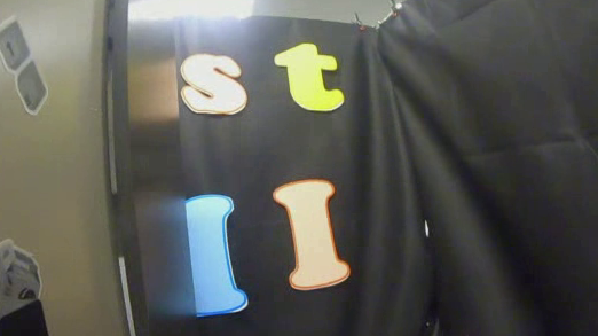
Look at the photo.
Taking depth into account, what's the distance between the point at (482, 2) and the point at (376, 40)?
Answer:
~51.6 centimetres
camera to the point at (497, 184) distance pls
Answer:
~70.0 centimetres
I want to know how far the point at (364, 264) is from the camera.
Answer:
~92.7 centimetres
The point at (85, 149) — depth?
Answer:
~22.8 centimetres
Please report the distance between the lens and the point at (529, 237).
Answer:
~60.4 centimetres
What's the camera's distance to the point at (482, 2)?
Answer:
~67.8 centimetres
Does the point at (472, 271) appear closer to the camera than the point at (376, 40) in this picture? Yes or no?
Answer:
yes
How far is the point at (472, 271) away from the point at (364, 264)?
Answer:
~29.3 centimetres
